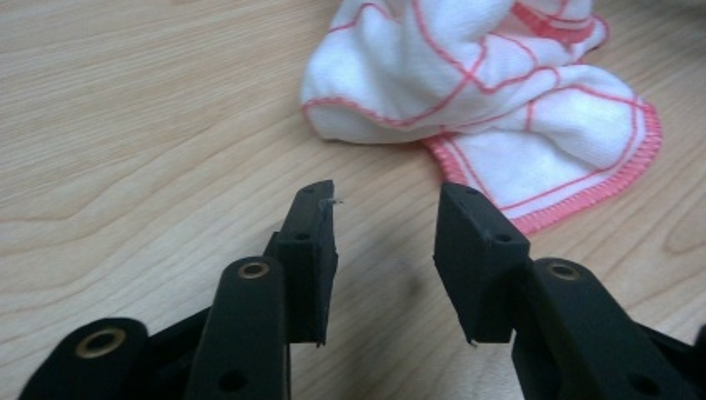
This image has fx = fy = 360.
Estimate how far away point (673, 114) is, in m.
0.158
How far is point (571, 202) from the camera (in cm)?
12.7
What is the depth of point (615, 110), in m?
0.131
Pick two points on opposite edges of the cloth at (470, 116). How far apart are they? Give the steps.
Physical size ≈ 13.0 cm
Edge pixels: (307, 116), (656, 116)
Apparent size = 656 - 307 = 349 px
